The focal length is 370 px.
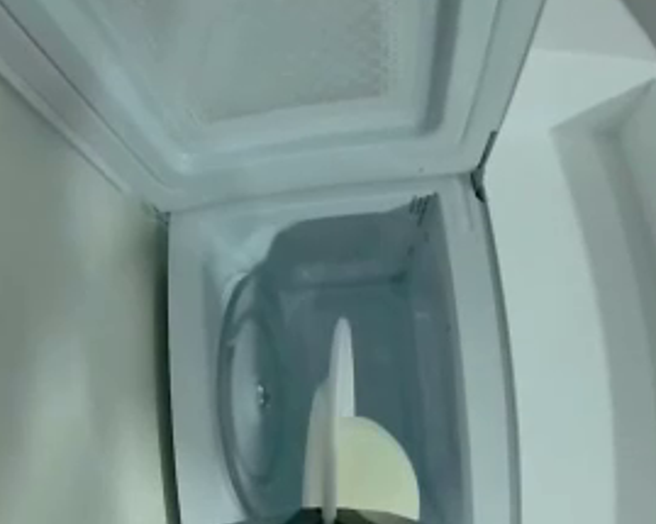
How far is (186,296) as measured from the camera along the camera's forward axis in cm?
26.2

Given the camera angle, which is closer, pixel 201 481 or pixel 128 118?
pixel 128 118

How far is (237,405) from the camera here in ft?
0.93

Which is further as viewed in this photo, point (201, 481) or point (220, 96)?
point (201, 481)

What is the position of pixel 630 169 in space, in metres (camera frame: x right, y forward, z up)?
(0.604, 0.627, 0.212)

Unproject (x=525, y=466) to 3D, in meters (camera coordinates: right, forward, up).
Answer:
(0.322, 0.486, -0.320)

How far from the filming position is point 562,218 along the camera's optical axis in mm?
613

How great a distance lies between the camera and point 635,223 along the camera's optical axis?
59.5 cm

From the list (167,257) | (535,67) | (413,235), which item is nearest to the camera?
(167,257)

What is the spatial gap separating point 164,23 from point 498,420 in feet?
0.95

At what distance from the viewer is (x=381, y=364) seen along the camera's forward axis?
19.09 inches

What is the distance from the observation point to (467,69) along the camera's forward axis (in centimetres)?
17.5

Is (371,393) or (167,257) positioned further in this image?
(371,393)

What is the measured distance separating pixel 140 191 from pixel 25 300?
116mm

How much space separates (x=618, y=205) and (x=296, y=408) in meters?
0.70

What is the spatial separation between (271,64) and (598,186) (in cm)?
70.7

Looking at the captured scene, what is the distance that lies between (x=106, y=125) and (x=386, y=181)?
18.2 cm

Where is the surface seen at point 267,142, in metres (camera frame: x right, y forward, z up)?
(-0.037, 0.228, 0.075)

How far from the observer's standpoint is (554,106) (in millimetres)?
613

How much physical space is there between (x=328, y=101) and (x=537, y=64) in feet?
1.72

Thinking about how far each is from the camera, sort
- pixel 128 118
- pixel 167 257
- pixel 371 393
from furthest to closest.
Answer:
pixel 371 393 > pixel 167 257 > pixel 128 118

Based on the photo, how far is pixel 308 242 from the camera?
0.41 meters

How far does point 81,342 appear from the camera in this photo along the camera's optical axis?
0.19 m
